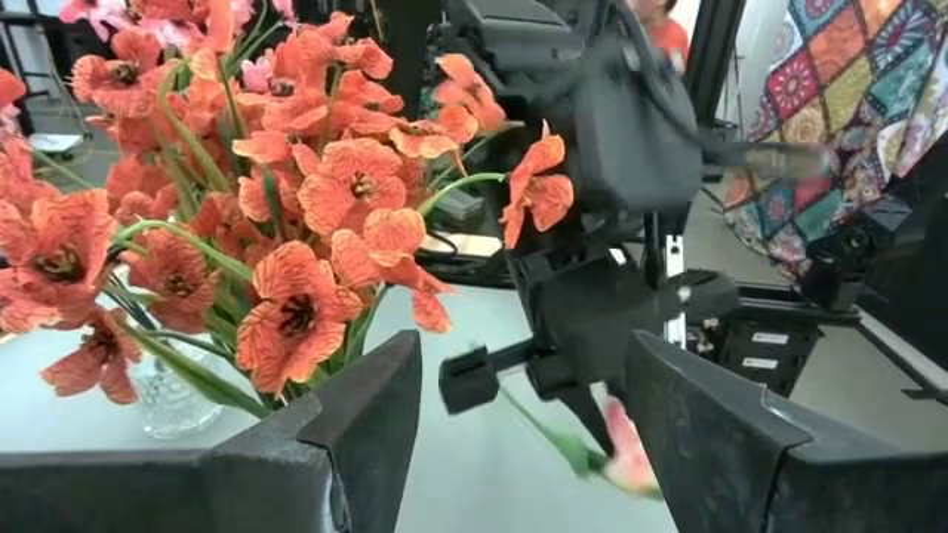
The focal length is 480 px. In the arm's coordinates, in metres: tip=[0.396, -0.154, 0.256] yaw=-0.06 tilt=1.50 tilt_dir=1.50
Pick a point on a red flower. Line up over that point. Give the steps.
Red flower: at (291, 332)
Spot straight below the gripper: below the picture
Offset right in the picture ≈ -0.058 m
Offset up in the picture ≈ 0.014 m
Picture right, in the arm's axes = (cos(yaw), sin(yaw)) = (cos(-0.06), sin(-0.06)) = (0.998, -0.060)
Picture up, in the arm's axes = (-sin(yaw), cos(yaw)) = (0.060, 0.998)
Move = offset right × picture right + offset up × picture up = -0.058 × (0.998, -0.060) + 0.014 × (0.060, 0.998) = (-0.057, 0.017) m
Target = tip + move = (0.396, -0.154) + (-0.057, 0.017) = (0.339, -0.137) m
Length of the move = √((-0.057)² + 0.017²) = 0.059 m
Lined up before the move (within 0.02 m)? 0.059 ≥ 0.02, so no
